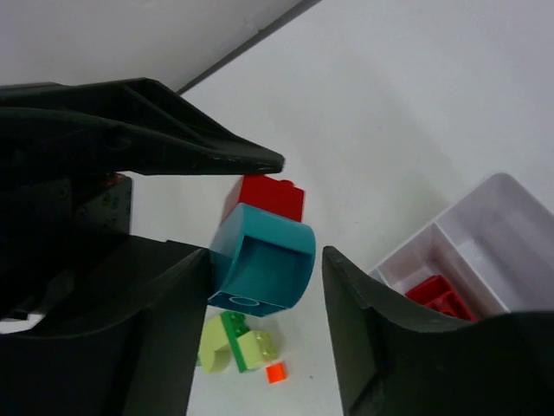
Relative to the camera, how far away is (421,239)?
250 mm

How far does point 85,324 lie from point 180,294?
3.6cm

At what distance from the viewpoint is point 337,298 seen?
116 mm

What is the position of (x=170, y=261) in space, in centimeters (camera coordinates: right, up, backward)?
(-5.9, -2.8, -18.6)

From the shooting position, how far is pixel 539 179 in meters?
0.311

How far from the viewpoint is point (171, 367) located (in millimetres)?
95

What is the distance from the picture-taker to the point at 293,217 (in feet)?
0.508

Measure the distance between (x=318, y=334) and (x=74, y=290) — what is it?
0.248m

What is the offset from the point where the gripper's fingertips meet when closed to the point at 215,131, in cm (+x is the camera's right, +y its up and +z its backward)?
(-2.6, 5.9, -2.1)

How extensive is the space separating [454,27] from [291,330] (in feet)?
1.301

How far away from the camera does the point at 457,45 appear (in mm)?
391

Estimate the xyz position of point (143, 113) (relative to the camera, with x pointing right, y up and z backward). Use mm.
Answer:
(-60, 43, -150)

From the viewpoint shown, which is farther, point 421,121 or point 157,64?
point 157,64

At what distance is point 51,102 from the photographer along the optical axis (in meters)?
0.110

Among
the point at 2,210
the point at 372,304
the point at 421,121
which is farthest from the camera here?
the point at 421,121

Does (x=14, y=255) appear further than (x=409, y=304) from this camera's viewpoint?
Yes

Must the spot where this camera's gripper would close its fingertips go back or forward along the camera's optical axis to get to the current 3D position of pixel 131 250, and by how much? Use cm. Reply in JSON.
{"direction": "forward", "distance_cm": 4.1}

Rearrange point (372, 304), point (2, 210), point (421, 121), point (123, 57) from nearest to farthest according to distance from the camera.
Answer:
point (372, 304) → point (2, 210) → point (421, 121) → point (123, 57)

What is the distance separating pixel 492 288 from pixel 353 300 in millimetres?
268

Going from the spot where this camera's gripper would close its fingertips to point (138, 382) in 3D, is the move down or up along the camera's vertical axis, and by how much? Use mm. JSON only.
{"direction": "down", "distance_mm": 18}

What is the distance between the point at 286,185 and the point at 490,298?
153 mm

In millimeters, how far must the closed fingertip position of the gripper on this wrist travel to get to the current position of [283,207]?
23

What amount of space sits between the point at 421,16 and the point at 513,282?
1.097 ft

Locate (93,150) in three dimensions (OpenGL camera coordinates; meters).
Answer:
(-0.060, 0.020, -0.111)

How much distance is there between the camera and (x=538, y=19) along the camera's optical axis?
0.362 metres

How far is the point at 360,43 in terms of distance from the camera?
0.449 m
